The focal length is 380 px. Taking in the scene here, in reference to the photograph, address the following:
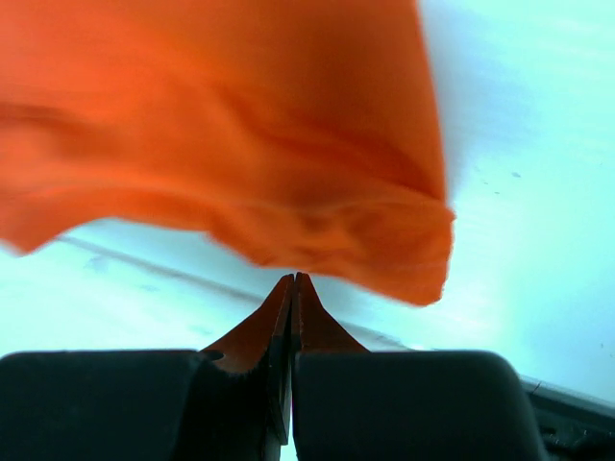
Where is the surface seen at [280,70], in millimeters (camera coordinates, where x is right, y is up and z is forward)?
(-10, 54, 127)

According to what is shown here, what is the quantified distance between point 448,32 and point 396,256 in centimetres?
8.2

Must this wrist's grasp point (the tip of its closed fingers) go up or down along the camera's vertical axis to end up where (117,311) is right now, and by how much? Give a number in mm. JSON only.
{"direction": "down", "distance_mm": 44}

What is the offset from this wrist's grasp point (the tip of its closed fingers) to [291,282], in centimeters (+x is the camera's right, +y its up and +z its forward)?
(-0.1, 0.2, -1.6)

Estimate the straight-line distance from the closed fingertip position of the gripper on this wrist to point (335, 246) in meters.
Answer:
0.023

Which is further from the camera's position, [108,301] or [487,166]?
[108,301]

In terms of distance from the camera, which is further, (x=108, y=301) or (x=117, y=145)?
(x=108, y=301)

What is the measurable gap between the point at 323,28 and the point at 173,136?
0.071 meters

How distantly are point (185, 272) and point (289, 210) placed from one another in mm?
117

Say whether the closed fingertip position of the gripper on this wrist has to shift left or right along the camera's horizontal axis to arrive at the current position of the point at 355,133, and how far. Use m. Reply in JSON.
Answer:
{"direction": "right", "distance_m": 0.021}

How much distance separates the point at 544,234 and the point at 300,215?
0.098 metres

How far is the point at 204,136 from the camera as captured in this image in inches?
5.74

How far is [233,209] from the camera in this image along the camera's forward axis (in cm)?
16.0

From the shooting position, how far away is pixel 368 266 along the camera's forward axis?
6.33 inches

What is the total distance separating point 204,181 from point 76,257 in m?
0.173

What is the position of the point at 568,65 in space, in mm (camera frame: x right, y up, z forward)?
(78, 50, 113)

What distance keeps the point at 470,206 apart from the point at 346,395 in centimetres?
13.8

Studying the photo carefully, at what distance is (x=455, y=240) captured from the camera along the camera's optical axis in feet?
0.540

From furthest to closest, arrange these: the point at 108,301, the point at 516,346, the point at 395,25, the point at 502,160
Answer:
the point at 108,301
the point at 516,346
the point at 502,160
the point at 395,25

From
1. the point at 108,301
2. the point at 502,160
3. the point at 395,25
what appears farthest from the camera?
the point at 108,301

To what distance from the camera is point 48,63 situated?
144mm

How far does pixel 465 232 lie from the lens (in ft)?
0.527

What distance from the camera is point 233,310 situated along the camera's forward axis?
250mm

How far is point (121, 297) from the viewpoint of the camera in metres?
0.286

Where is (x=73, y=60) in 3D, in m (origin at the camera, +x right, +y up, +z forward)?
(-0.088, 0.065, 0.141)

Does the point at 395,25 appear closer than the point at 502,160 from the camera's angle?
Yes

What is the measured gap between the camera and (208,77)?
0.134 metres
